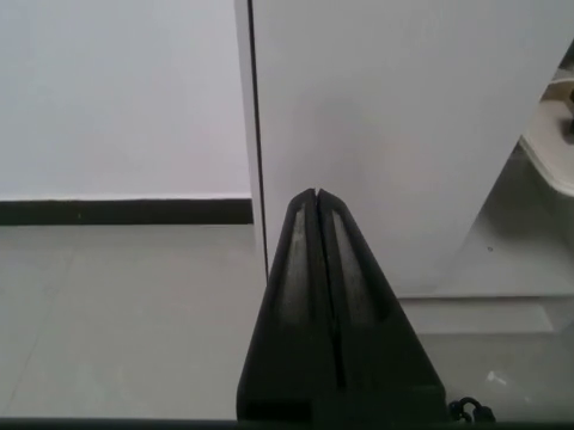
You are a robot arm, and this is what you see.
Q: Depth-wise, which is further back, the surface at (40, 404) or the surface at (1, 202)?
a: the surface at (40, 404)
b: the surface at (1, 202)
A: b
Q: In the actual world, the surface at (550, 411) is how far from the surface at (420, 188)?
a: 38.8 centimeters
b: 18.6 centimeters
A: a
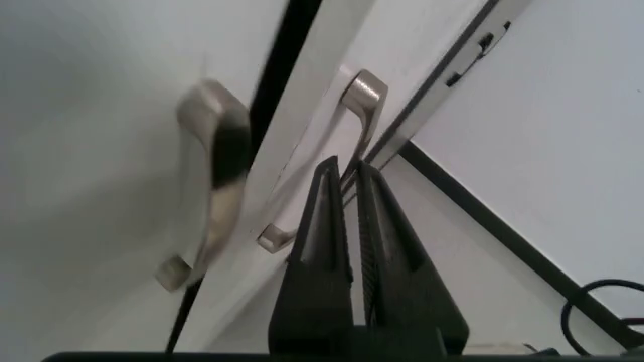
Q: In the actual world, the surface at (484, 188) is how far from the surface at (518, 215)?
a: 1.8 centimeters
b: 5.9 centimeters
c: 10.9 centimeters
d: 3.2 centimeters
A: c
